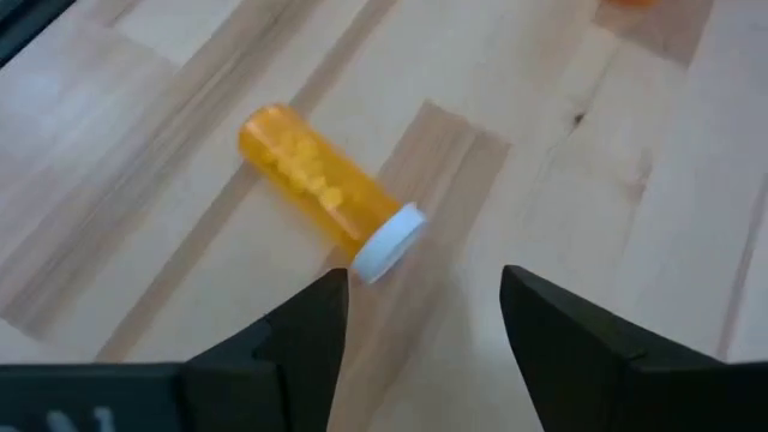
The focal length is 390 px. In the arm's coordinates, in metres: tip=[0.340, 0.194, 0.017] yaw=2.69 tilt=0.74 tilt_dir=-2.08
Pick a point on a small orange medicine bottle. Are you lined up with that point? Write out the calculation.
Small orange medicine bottle: pixel (375, 226)
Going straight down, the gripper lands at: (417, 297)
Gap right in the image: about -0.014 m
Gap up in the image: about 0.018 m
Image right, in the arm's axes = (cos(yaw), sin(yaw)) = (cos(2.69), sin(2.69)) = (-0.900, 0.436)
Image up, in the arm's axes = (-sin(yaw), cos(yaw)) = (-0.436, -0.900)
Move = gap right * image right + gap up * image up = -0.014 * (-0.900, 0.436) + 0.018 * (-0.436, -0.900) = (0.005, -0.022) m
New position = tip + move = (0.340, 0.194) + (0.005, -0.022) = (0.345, 0.172) m
Length of the move = sqrt(0.005^2 + (-0.022)^2) = 0.023 m
Lined up (within 0.02 m)? 0.023 >= 0.02, so no
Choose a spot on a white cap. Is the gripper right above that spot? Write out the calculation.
White cap: pixel (399, 233)
Going straight down, the gripper lands at: (417, 297)
Gap right in the image: about -0.008 m
Gap up in the image: about 0.014 m
Image right, in the arm's axes = (cos(yaw), sin(yaw)) = (cos(2.69), sin(2.69)) = (-0.900, 0.436)
Image up, in the arm's axes = (-sin(yaw), cos(yaw)) = (-0.436, -0.900)
Move = gap right * image right + gap up * image up = -0.008 * (-0.900, 0.436) + 0.014 * (-0.436, -0.900) = (0.001, -0.016) m
New position = tip + move = (0.340, 0.194) + (0.001, -0.016) = (0.341, 0.178) m
Length of the move = sqrt(0.001^2 + (-0.016)^2) = 0.016 m
Lined up (within 0.02 m)? 0.016 < 0.02, so yes
